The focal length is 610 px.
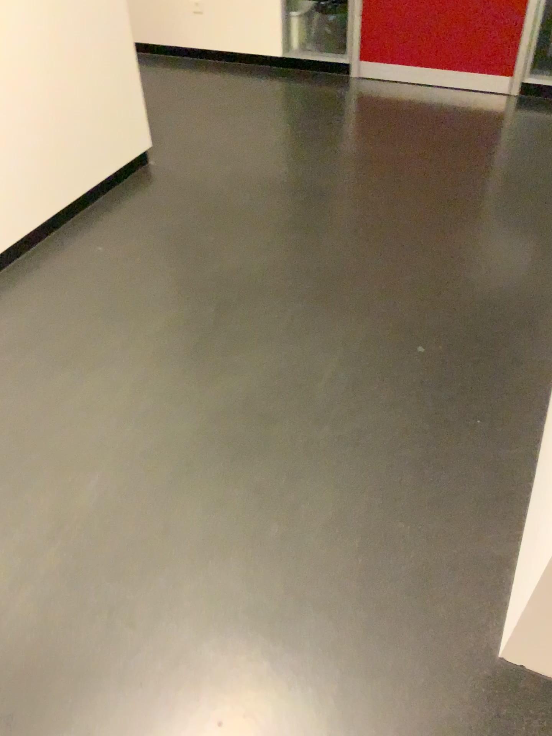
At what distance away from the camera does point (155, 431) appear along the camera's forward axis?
1808mm

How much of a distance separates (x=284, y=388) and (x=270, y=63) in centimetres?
312

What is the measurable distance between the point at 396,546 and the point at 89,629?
738mm

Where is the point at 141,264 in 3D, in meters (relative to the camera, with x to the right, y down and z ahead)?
(-0.54, -0.38, 2.46)

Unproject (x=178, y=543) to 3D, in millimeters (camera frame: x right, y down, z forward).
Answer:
(-240, 456, 1528)

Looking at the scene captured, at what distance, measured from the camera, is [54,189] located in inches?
101

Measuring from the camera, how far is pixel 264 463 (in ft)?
5.60

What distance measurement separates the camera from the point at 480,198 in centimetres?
277

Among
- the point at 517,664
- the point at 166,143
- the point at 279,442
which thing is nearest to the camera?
the point at 517,664

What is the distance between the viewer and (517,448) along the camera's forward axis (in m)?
1.71

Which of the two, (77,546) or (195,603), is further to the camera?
(77,546)

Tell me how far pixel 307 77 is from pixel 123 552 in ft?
11.4

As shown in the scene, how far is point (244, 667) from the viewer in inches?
51.2

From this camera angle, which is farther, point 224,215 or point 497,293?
point 224,215

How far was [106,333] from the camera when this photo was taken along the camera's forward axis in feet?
7.05

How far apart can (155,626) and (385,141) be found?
2714mm

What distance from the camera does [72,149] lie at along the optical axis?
2.60 metres

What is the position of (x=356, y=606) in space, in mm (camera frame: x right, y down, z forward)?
(185, 557, 1387)

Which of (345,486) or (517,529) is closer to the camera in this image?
(517,529)

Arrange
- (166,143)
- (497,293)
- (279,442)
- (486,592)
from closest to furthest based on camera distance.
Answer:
(486,592)
(279,442)
(497,293)
(166,143)

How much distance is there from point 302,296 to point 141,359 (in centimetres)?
64

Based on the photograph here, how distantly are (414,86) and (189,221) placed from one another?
195 centimetres

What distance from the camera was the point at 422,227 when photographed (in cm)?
260
